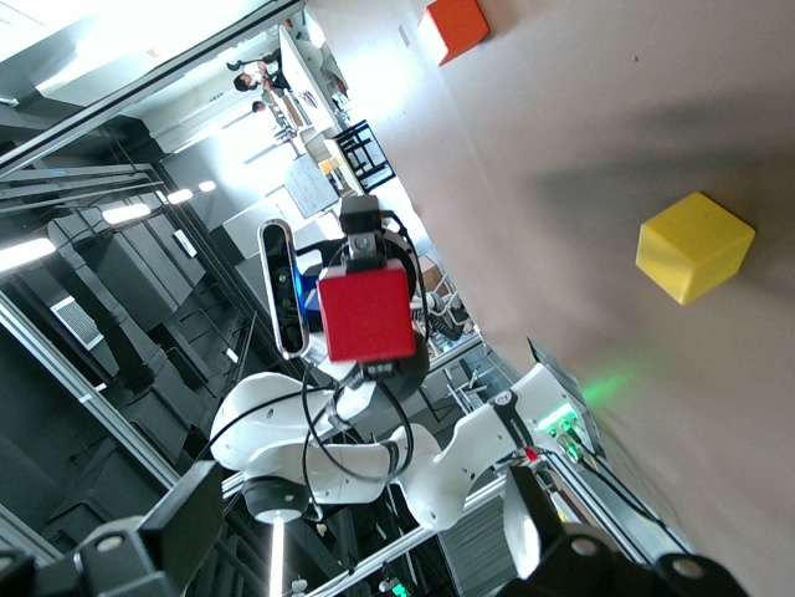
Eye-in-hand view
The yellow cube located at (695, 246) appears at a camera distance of 0.311 metres.
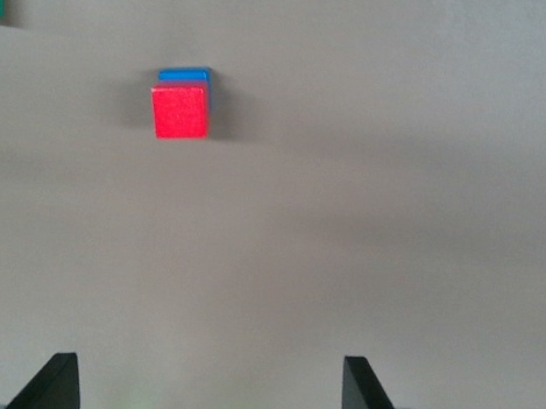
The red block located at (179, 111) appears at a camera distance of 0.427 metres.
